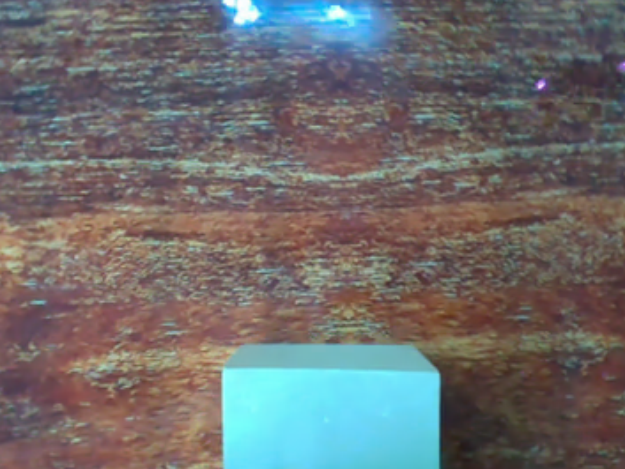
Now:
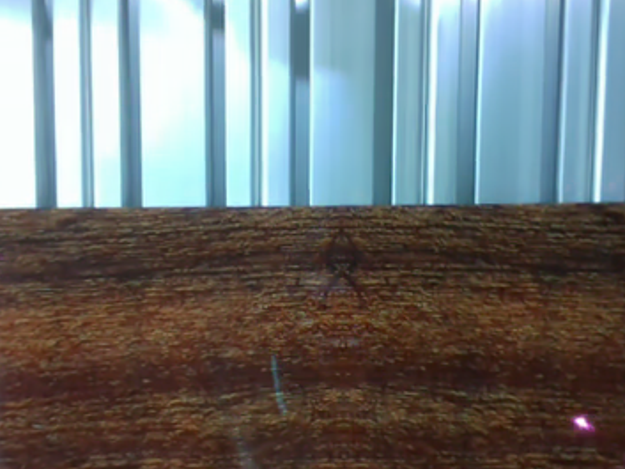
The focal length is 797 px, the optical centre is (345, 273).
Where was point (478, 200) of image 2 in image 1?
out of view
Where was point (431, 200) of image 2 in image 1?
out of view
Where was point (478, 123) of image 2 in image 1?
out of view
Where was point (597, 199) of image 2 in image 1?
out of view
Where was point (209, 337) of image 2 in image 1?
out of view
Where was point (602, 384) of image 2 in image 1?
out of view
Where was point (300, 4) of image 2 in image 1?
out of view
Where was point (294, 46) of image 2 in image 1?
out of view
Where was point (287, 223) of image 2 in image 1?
out of view
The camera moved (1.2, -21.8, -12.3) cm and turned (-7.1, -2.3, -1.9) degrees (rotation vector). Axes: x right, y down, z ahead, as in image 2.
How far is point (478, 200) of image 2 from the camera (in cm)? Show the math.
In image 1: out of view, so can't triangulate
Depth ≈ 38.2 cm
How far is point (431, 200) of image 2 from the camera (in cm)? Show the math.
In image 1: out of view, so can't triangulate
Depth ≈ 38.2 cm
